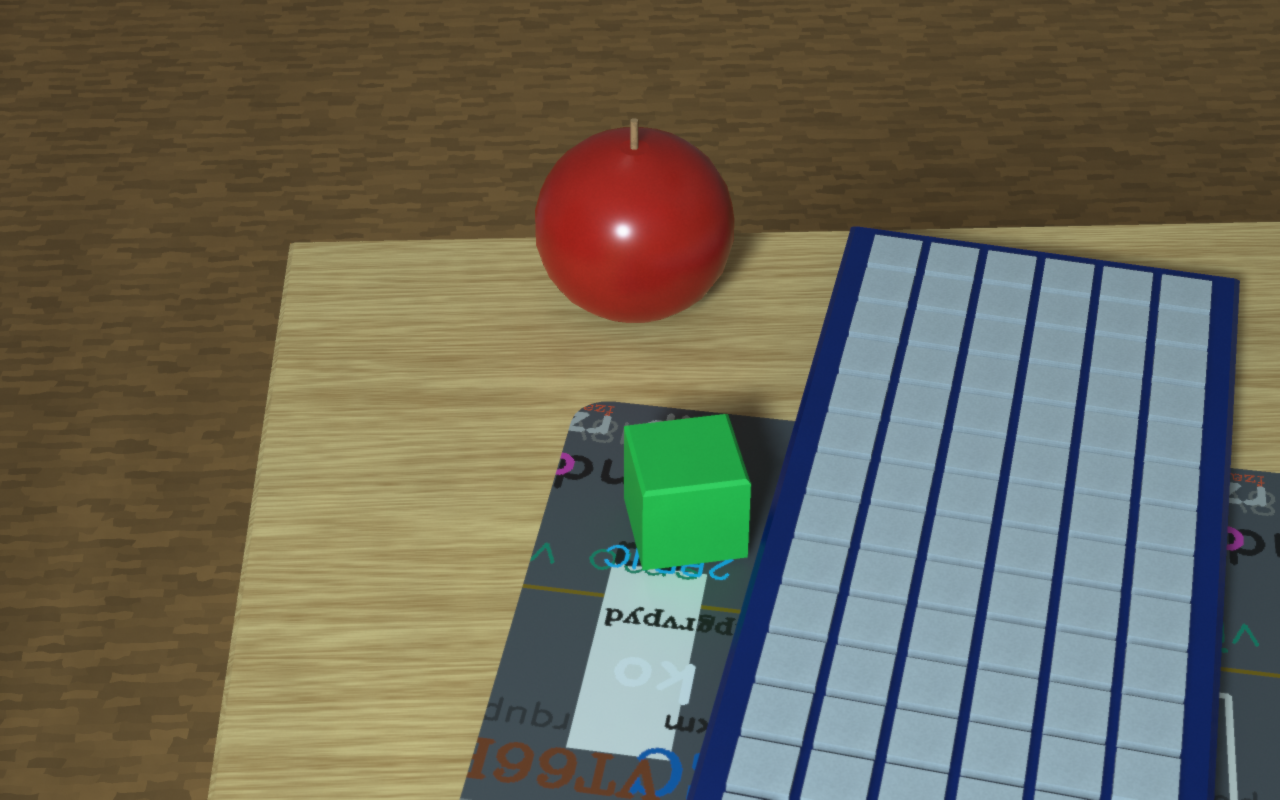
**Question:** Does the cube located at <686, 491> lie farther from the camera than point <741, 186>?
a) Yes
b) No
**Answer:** b

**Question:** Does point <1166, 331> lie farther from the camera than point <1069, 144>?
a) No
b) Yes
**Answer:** a

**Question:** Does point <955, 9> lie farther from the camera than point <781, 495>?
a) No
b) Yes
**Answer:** b

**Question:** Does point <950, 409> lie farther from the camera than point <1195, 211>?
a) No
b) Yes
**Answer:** a

